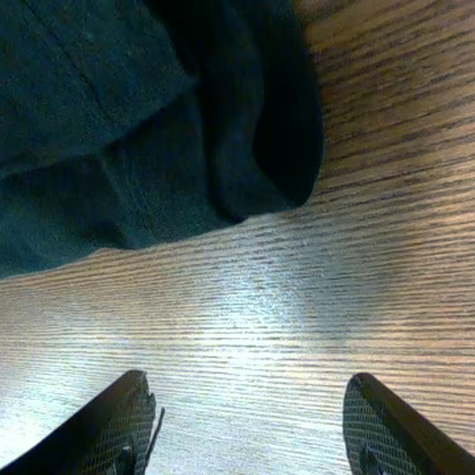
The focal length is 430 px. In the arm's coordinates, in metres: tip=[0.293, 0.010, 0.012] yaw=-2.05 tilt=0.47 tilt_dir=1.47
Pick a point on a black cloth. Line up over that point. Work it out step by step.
Black cloth: at (58, 129)
Going straight down, the gripper lands at: (286, 322)
Gap right in the image ≈ -0.051 m
Gap up in the image ≈ 0.048 m
Image right, in the arm's axes = (cos(yaw), sin(yaw)) = (cos(-2.05), sin(-2.05)) = (-0.461, -0.887)
Image up, in the arm's axes = (-sin(yaw), cos(yaw)) = (0.887, -0.461)
Move = gap right × image right + gap up × image up = -0.051 × (-0.461, -0.887) + 0.048 × (0.887, -0.461) = (0.066, 0.023) m
New position = tip + move = (0.293, 0.010) + (0.066, 0.023) = (0.359, 0.033) m
Length of the move = √(0.066² + 0.023²) = 0.070 m
Lined up before the move (within 0.02 m)? 0.070 ≥ 0.02, so no
